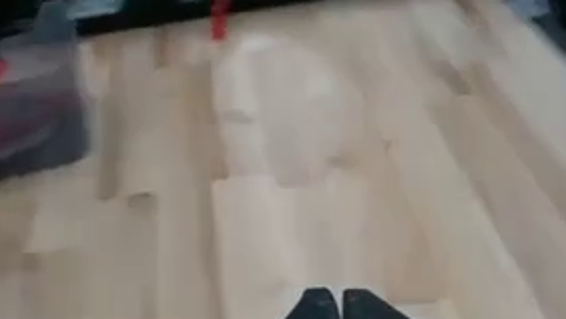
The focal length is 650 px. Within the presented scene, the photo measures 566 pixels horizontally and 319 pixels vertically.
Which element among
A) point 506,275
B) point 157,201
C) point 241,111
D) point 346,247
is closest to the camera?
point 506,275

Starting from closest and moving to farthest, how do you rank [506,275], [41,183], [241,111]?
1. [506,275]
2. [41,183]
3. [241,111]

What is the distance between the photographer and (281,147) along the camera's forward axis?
20.00 inches

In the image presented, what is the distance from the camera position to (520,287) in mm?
376

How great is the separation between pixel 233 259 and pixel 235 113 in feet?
0.56

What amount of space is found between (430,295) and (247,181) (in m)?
0.16

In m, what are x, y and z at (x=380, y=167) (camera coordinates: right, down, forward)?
(0.071, 0.007, 0.478)

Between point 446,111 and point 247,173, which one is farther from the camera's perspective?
point 446,111

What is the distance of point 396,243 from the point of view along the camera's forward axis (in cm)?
41.4

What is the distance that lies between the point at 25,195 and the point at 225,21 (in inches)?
11.67

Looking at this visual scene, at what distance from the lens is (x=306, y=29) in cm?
66.3

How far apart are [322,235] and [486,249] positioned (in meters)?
0.10

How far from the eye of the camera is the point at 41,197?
1.596 ft

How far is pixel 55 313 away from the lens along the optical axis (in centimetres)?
39.4

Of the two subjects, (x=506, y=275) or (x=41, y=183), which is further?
(x=41, y=183)

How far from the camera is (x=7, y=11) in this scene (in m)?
0.41

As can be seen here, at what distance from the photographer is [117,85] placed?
608mm

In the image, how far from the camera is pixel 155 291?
40.0 centimetres

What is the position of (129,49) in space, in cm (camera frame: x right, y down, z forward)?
(-15.4, -11.0, 66.1)

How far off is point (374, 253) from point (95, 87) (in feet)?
1.09

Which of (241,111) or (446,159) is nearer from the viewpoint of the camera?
(446,159)

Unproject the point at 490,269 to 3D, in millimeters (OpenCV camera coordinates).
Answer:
(126, 67, 390)

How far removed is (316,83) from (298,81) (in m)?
0.02
